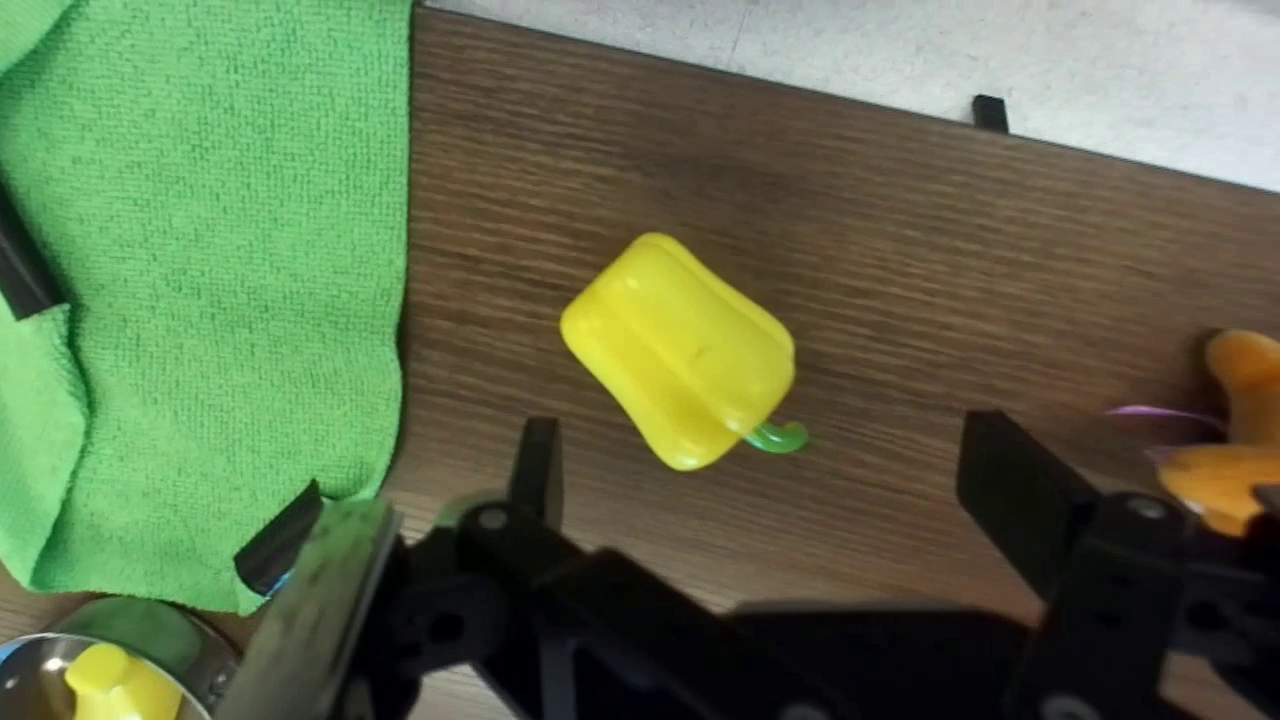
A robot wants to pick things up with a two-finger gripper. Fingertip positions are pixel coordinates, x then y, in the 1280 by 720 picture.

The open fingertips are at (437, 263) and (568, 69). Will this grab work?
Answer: No

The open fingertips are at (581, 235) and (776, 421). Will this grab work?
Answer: Yes

